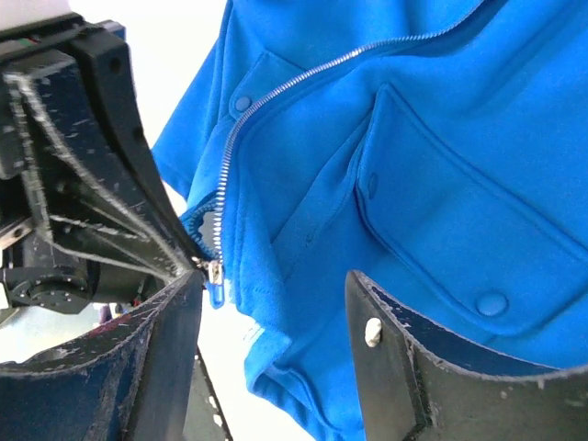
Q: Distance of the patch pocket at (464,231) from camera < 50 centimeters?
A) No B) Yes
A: B
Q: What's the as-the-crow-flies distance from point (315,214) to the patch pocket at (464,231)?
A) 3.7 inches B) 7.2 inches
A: A
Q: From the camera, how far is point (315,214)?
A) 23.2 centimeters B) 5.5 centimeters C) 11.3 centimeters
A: A
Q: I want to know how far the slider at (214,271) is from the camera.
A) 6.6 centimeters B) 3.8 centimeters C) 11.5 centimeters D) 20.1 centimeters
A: D
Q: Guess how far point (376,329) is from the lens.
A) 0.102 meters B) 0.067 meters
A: A
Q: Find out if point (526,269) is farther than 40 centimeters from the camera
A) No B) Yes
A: A
